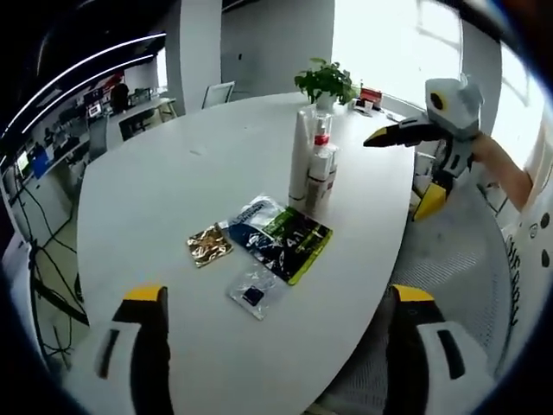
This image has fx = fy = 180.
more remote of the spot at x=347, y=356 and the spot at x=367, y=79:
spot at x=367, y=79
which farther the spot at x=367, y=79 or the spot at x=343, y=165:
spot at x=367, y=79
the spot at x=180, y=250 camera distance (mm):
260
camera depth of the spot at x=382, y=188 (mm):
405
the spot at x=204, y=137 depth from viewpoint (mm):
597
